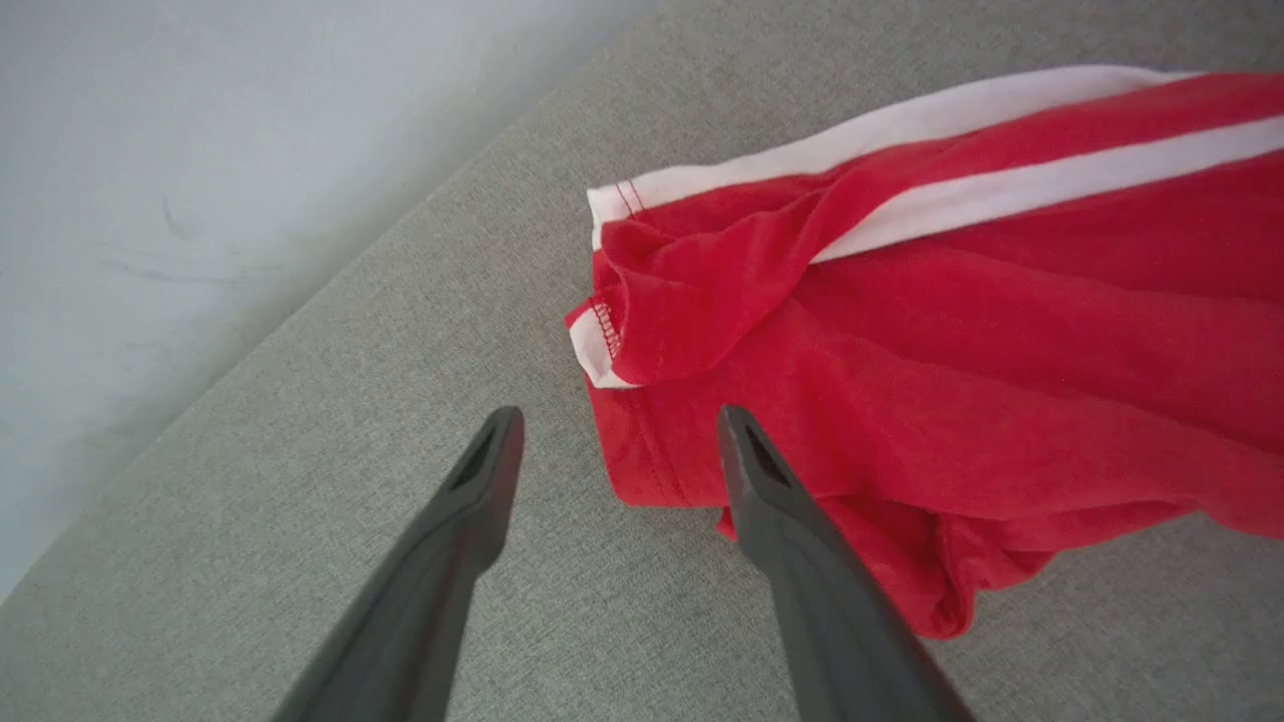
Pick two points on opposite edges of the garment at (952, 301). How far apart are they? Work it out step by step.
Actual span ≈ 15.8 cm
Endpoints: (898, 104), (1030, 578)
Apparent span = √((1030 - 898)² + (578 - 104)²) = 492 px
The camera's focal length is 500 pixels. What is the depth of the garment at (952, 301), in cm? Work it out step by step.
Distance = focal length · actual span / apparent span = 500 · 15.8 / 492 = 16.1 cm
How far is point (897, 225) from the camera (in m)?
0.155
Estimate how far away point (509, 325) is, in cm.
19.9
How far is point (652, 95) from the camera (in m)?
0.210
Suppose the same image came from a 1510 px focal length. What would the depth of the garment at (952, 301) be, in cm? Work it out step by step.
Distance = focal length · actual span / apparent span = 1510 · 15.8 / 492 = 48.5 cm
